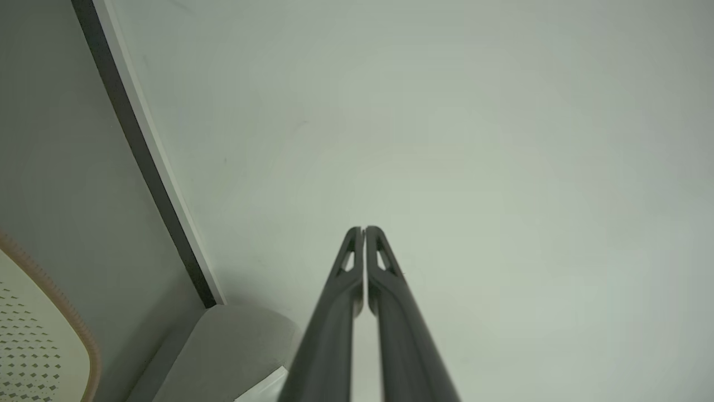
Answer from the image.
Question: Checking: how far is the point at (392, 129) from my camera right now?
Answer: It's roughly 55.1 cm from the lens.

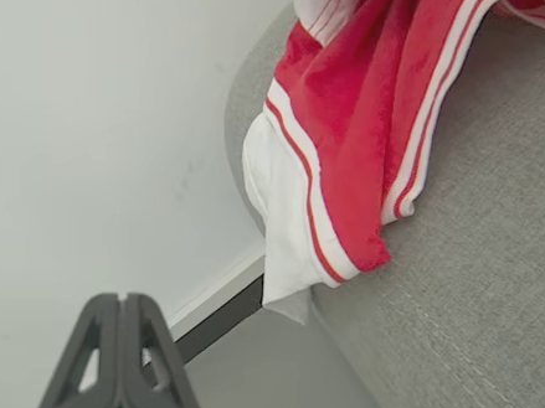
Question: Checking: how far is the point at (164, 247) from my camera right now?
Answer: It's roughly 69.9 cm from the lens.

